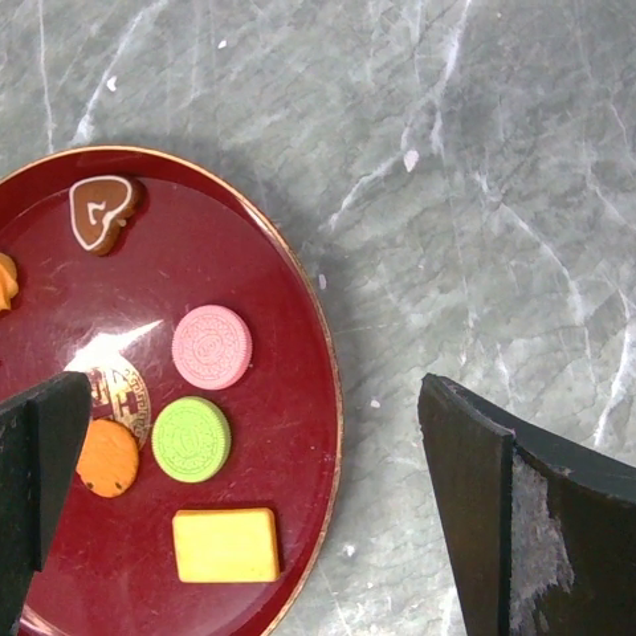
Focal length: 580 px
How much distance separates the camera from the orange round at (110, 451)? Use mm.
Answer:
324 mm
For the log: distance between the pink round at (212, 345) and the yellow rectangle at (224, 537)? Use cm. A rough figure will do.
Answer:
10 cm
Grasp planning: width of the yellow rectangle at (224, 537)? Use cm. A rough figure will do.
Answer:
4 cm
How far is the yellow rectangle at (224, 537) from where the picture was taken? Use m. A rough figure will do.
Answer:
0.29 m
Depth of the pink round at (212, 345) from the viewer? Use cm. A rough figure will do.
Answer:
31 cm
